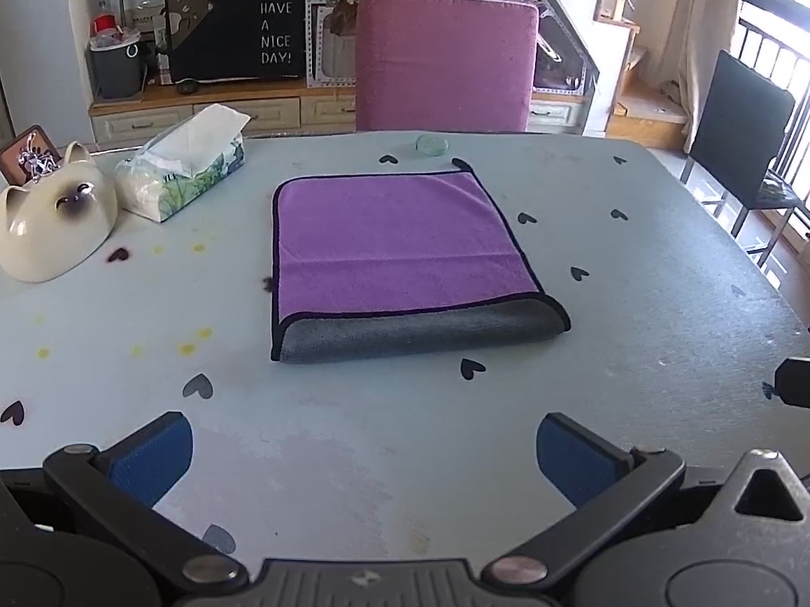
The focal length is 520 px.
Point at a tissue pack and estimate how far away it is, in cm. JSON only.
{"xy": [185, 177], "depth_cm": 60.8}
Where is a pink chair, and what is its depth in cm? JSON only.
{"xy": [445, 61], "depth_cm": 191.6}
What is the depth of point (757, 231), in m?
1.979
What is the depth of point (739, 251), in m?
0.653
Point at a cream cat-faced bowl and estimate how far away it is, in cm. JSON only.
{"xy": [52, 226], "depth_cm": 50.8}
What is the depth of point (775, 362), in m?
0.492
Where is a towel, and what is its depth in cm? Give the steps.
Location: (406, 264)
Edges: (271, 273), (520, 248)
Size in pixels = √((520 − 271)² + (273 − 248)²) = 250 px
Real size ≈ 29.7 cm
Distance = focal length × real size / size in pixels = 520 × 29.7 / 250 = 61.8 cm
